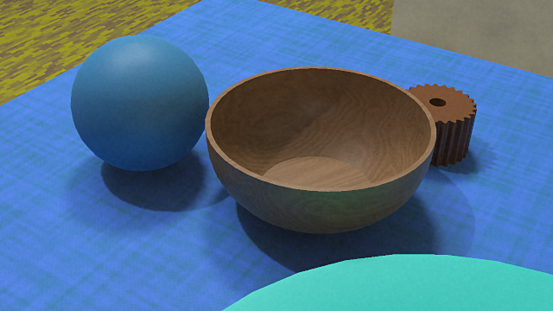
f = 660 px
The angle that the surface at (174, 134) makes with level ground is 90°.
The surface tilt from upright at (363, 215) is 15°.
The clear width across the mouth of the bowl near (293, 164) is 3 inches.
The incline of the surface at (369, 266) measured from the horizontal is 12°.
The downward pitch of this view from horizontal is 35°.
